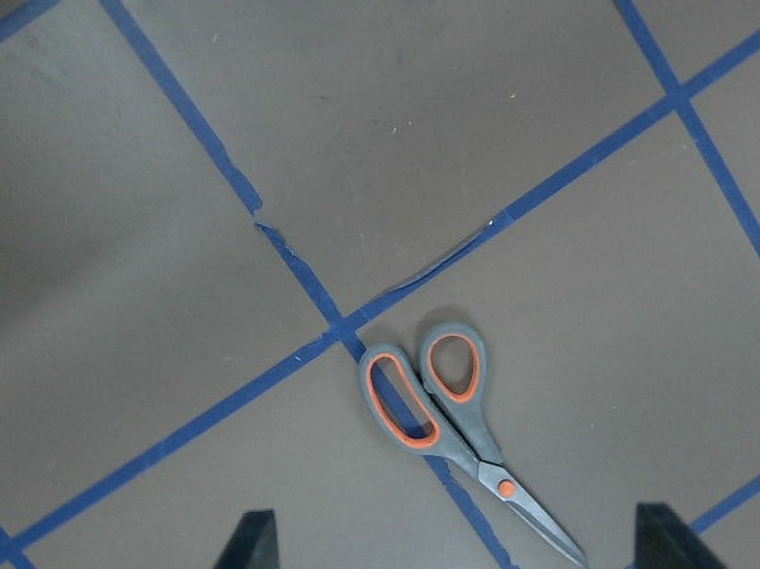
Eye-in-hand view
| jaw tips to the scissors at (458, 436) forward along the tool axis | 0.188 m |
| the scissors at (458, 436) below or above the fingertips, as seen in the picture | above |
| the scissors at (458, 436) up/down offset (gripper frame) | 0.040 m down |
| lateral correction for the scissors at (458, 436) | 0.016 m to the right |
